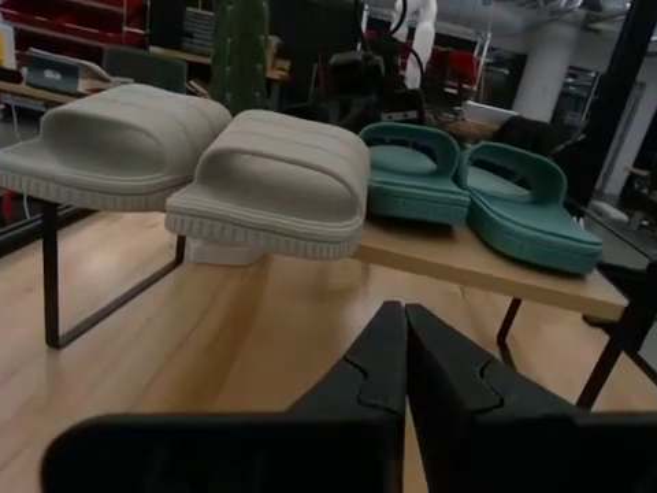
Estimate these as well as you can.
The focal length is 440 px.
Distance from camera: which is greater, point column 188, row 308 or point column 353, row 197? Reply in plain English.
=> Of point column 188, row 308 and point column 353, row 197, the more distant from the viewpoint is point column 188, row 308.
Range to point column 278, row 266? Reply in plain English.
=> Looking through the camera, point column 278, row 266 is about 23.9 inches away.
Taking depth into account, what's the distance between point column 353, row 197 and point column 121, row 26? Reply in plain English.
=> Point column 353, row 197 and point column 121, row 26 are 211.9 inches apart.
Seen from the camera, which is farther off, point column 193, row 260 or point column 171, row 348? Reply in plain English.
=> When point column 193, row 260 and point column 171, row 348 are compared by camera distance, the farther is point column 193, row 260.
